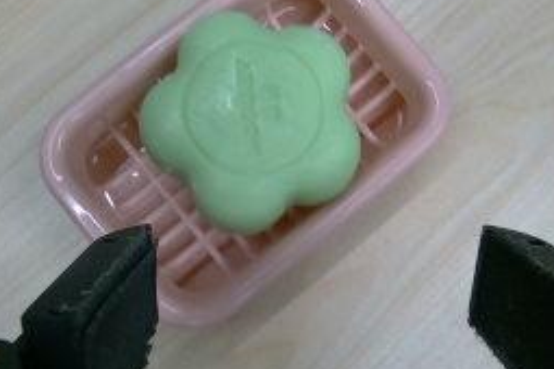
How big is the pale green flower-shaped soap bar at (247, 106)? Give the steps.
Physical span ≈ 6.4 cm
Opposite edges: (182, 41), (336, 195)
Span in the image = √((336 - 182)² + (195 - 41)²) = 218 px
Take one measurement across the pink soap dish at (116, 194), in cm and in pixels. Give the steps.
Physical span ≈ 8.6 cm
Opposite edges: (161, 33), (330, 233)
Span in the image = √((330 - 161)² + (233 - 33)²) = 262 px
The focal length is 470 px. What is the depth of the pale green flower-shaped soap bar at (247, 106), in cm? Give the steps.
Depth = focal length · physical span / span in the image = 470 · 6.4 / 218 = 13.8 cm
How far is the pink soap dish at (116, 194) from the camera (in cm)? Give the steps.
Depth = focal length · physical span / span in the image = 470 · 8.6 / 262 = 15.4 cm
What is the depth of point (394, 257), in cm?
18.1
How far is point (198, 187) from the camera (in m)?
0.13
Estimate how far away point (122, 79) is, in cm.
15.4
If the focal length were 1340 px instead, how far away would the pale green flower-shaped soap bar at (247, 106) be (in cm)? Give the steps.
Depth = focal length · physical span / span in the image = 1340 · 6.4 / 218 = 39.3 cm
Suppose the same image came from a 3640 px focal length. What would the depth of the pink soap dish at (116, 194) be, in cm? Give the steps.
Depth = focal length · physical span / span in the image = 3640 · 8.6 / 262 = 119.5 cm
